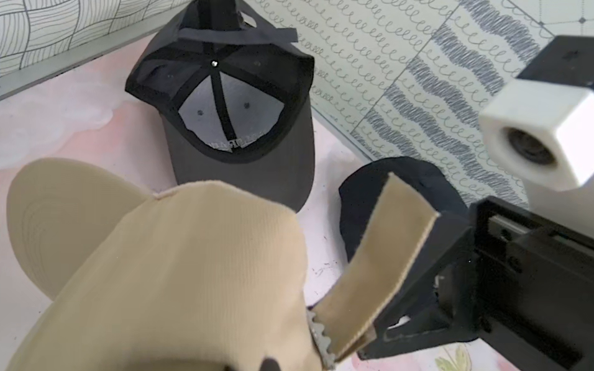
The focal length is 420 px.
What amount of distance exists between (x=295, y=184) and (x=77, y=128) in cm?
25.3

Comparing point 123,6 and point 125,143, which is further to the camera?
point 123,6

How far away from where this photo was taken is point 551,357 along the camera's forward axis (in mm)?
208

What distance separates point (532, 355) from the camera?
0.217m

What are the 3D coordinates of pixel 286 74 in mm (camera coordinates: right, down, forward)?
(-16, -134, 522)

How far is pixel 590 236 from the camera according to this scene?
19.6 cm

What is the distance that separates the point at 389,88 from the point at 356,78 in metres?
0.057

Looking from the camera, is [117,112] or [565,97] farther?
[117,112]

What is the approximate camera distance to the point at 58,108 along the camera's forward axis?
0.436 meters

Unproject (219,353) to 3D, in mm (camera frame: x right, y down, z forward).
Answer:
(-17, 33, 89)

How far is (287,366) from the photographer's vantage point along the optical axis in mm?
101

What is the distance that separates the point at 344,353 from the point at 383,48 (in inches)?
23.04

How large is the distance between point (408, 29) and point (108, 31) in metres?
0.431

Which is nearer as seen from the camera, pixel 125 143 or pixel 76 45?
pixel 125 143

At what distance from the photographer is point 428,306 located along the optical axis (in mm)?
239

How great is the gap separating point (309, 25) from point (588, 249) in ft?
1.874

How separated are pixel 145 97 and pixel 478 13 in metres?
0.441

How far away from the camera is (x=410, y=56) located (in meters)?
0.636

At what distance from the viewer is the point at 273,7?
69.7 cm

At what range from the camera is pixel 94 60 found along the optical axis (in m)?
0.492

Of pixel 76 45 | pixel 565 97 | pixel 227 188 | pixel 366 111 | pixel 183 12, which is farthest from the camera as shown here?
pixel 366 111

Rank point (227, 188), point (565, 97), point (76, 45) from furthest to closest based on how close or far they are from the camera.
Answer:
1. point (76, 45)
2. point (565, 97)
3. point (227, 188)

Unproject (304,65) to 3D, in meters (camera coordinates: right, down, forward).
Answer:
(0.007, -0.136, 0.494)
